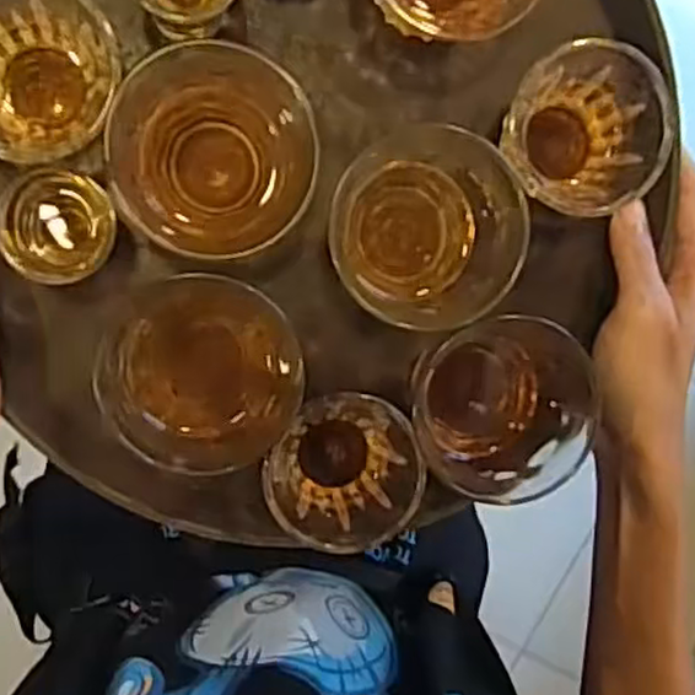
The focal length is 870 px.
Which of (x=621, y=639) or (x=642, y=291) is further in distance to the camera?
(x=621, y=639)

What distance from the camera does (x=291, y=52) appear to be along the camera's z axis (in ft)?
1.343

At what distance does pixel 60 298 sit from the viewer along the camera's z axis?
0.402 metres

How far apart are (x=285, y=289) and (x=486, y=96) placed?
13.2 cm

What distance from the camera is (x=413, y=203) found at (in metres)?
0.411

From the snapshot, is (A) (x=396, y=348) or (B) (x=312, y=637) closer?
(B) (x=312, y=637)

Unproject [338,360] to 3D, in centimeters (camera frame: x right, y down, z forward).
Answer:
(-0.4, 0.7, 42.4)

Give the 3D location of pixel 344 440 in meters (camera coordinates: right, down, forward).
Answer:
(-0.001, 0.045, 0.418)

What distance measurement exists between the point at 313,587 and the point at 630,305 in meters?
0.204

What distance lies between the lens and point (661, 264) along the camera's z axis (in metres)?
0.414

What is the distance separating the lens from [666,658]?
0.428m

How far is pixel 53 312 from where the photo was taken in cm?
40.2

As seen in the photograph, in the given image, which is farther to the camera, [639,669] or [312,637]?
[639,669]

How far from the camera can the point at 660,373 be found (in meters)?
0.395

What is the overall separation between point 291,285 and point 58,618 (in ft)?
0.869

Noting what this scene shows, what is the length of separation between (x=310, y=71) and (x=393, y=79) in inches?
1.54

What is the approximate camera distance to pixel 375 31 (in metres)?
0.410

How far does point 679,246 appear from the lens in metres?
0.414

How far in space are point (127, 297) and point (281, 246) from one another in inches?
2.98

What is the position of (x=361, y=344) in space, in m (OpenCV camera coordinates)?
(0.007, -0.001, 0.429)

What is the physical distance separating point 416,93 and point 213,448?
0.191 m
